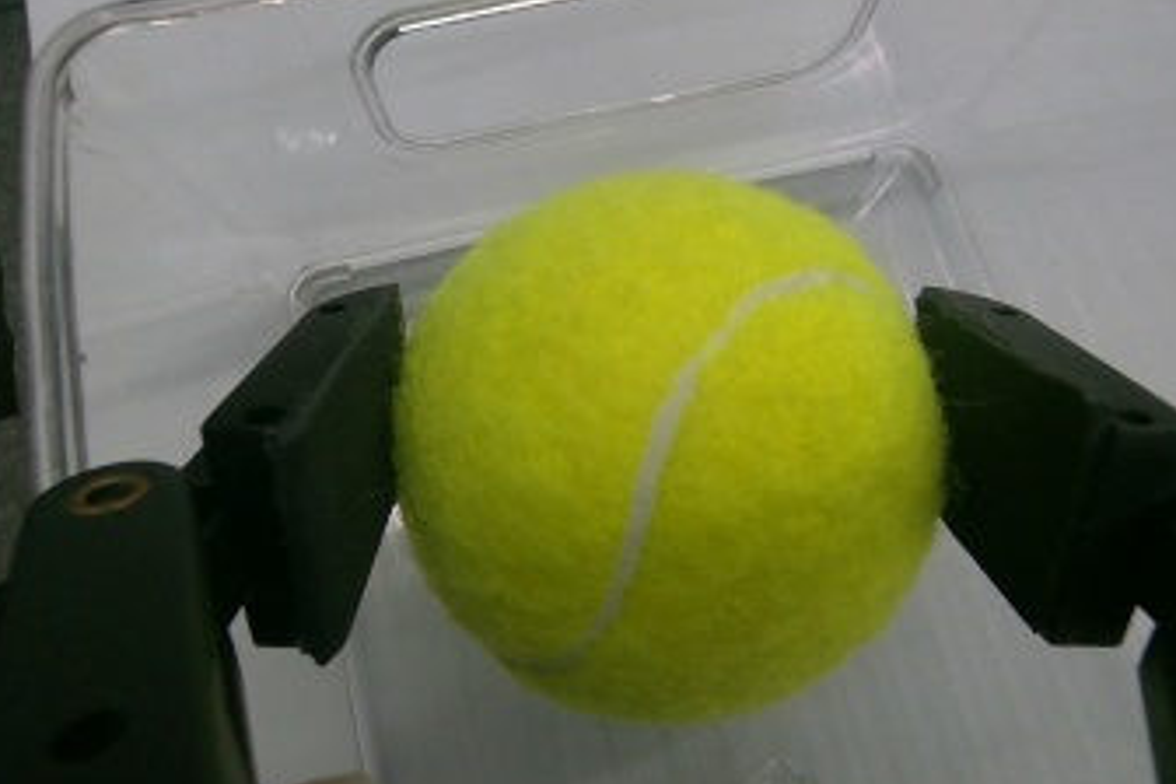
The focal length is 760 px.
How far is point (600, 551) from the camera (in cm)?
8.0
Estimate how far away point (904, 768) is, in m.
0.143
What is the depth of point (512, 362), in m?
0.085
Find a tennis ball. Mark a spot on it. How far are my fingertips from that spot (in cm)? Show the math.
Where the fingertips would meet: pixel (642, 373), depth ~ 10.8 cm
Tennis ball: pixel (673, 428), depth ~ 7.7 cm
Forward = object depth - fingertip depth = 7.7 - 10.8 = -3.1 cm
Right of the fingertips ~ 0.2 cm
Down from the fingertips ~ 0.7 cm
Distance = sqrt(forward**2 + right**2 + down**2) = sqrt((-3.1)**2 + 0.2**2 + 0.7**2) = 3.2 cm
